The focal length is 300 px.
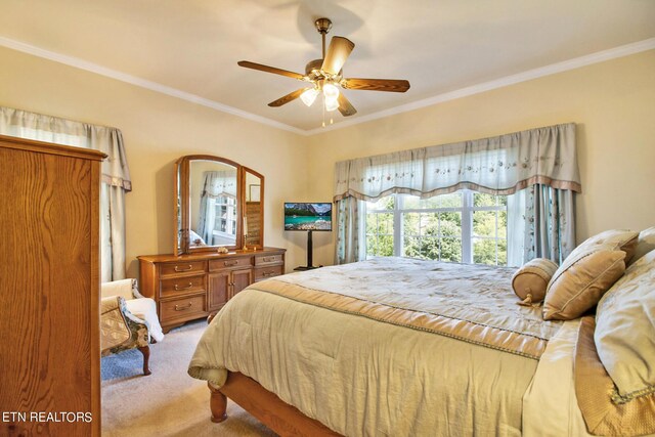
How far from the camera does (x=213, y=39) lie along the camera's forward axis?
2.55 m

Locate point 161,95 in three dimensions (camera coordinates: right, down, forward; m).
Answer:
(-1.93, -1.43, 3.53)

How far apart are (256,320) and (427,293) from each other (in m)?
0.93

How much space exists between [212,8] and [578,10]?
2.65 m

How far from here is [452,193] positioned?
148 inches

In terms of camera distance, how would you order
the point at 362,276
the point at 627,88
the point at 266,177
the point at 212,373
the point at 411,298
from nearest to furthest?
the point at 411,298
the point at 212,373
the point at 362,276
the point at 627,88
the point at 266,177

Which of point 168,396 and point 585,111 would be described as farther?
point 585,111

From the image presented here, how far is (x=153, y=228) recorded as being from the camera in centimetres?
349

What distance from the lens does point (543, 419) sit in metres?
0.81

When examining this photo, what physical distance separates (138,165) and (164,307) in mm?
1586

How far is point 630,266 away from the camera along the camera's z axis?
4.01 ft

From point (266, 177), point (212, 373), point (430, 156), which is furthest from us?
point (266, 177)

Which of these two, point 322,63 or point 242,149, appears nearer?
point 322,63

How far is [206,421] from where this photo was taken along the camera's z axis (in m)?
1.84

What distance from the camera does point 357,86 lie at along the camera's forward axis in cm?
238

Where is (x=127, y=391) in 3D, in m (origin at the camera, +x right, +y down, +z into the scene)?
(-1.42, 1.23, 2.16)

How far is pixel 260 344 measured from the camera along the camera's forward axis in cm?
157

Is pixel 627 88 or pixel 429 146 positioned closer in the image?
pixel 627 88

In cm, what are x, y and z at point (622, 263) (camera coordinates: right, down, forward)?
(112, 17, 116)

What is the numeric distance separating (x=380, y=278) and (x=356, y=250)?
244 centimetres

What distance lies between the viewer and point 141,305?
2.61m

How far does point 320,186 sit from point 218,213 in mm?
1796

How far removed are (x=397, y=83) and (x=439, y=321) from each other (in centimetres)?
179
